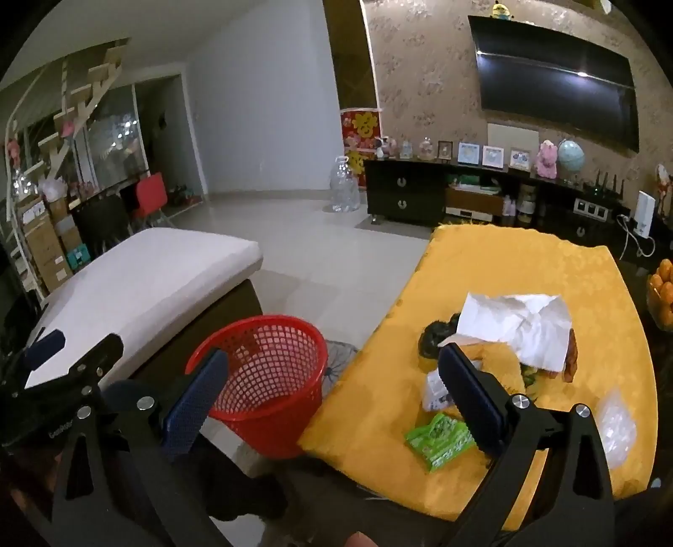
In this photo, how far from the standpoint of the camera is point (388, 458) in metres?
0.21

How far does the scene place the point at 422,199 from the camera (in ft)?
4.69

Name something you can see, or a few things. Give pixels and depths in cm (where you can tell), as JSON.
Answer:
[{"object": "red mesh basket", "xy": [269, 379]}, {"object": "black TV cabinet", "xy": [463, 198], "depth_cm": 131.6}, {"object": "clear plastic bag", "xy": [616, 425]}, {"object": "black crumpled bag", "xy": [435, 337], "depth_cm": 30.3}, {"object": "white paper sheet", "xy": [522, 326], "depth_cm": 24.7}, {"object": "yellow foam net", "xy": [501, 364]}]

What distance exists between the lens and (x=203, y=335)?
59.3 centimetres

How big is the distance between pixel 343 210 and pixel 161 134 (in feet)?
12.82

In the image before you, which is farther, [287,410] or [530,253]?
[530,253]

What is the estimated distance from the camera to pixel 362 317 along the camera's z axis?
982mm

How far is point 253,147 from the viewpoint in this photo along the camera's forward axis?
8.256 feet

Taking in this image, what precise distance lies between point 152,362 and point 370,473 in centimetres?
52.3

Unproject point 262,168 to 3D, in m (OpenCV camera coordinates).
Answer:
(-0.800, -1.202, 2.620)

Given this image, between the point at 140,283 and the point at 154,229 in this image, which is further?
the point at 154,229

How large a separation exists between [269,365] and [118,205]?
7.374 feet

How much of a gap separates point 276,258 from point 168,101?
3760mm

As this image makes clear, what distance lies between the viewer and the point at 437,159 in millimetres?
1307

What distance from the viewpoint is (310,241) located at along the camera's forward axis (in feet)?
5.33

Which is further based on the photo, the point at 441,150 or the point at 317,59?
the point at 317,59

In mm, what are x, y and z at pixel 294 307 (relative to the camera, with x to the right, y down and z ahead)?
(-171, 128, 1088)

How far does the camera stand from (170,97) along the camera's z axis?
2701 millimetres
